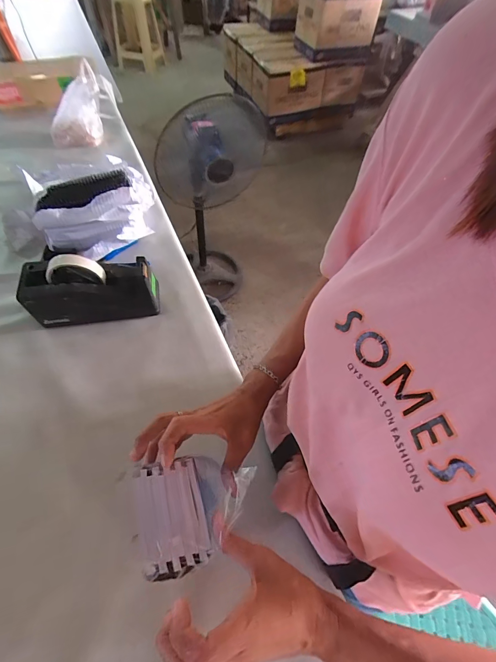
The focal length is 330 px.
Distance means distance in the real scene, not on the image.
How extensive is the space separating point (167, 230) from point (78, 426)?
0.459 metres

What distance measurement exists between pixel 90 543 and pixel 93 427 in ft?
0.463

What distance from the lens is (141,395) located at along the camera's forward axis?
1.640 feet

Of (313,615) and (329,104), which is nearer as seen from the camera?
(313,615)

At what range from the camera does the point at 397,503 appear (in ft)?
0.700

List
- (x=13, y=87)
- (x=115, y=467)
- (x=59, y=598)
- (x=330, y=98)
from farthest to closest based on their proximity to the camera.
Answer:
(x=330, y=98)
(x=13, y=87)
(x=115, y=467)
(x=59, y=598)

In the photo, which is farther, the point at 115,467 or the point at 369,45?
the point at 369,45

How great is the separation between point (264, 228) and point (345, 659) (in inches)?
68.09

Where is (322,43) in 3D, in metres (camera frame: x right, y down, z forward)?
(0.395, -1.517, 1.721)

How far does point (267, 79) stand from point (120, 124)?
1363 mm

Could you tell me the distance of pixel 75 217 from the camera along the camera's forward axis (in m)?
0.583

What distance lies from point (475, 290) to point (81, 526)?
18.78 inches

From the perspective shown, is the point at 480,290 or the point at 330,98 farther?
the point at 330,98

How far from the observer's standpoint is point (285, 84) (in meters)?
1.931

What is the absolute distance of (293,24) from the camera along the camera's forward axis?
6.288 ft

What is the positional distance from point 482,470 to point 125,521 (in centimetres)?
40.1

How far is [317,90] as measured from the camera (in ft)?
6.357

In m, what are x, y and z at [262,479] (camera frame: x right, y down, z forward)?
(0.020, 0.205, 0.451)

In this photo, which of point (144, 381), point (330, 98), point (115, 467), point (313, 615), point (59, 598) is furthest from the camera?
point (330, 98)

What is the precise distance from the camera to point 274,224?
5.892 ft

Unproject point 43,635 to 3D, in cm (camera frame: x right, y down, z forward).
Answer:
(-21.6, 32.2, 34.4)

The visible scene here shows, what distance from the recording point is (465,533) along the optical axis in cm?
18.3

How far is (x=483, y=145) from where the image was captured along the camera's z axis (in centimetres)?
17.6
